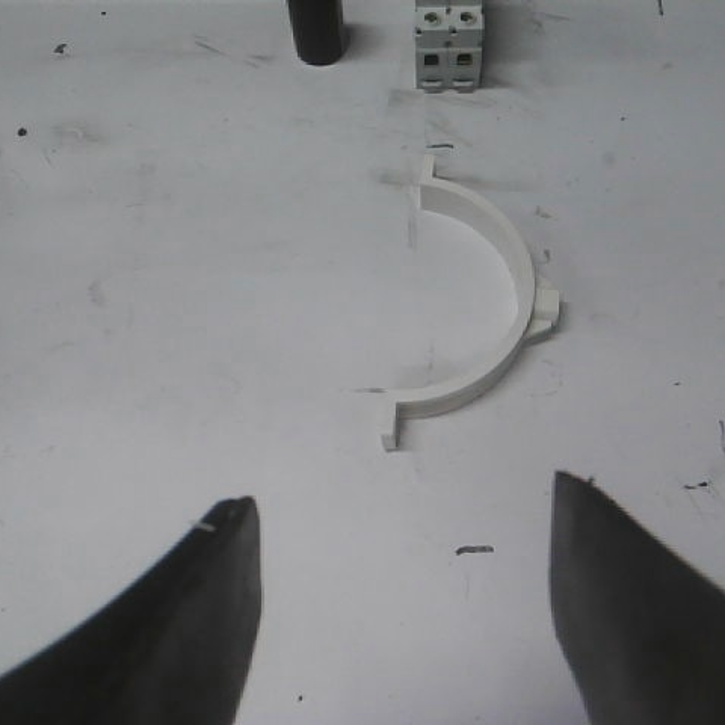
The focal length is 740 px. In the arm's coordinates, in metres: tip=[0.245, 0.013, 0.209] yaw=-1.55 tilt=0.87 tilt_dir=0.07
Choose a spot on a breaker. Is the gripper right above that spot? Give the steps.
Breaker: at (449, 26)
Where the gripper would land: (441, 674)
Error right in the image ≈ 0.016 m
Error up in the image ≈ 0.302 m
Image right, in the arm's axes = (cos(yaw), sin(yaw)) = (cos(-1.55), sin(-1.55)) = (0.021, -1.000)
Image up, in the arm's axes = (-sin(yaw), cos(yaw)) = (1.000, 0.021)
Move = error right · image right + error up · image up = 0.016 · (0.021, -1.000) + 0.302 · (1.000, 0.021) = (0.302, -0.010) m
Target = tip + move = (0.245, 0.013) + (0.302, -0.010) = (0.547, 0.003) m
Length of the move = √(0.302² + (-0.010)²) = 0.302 m
Lined up (within 0.02 m)? 0.302 ≥ 0.02, so no
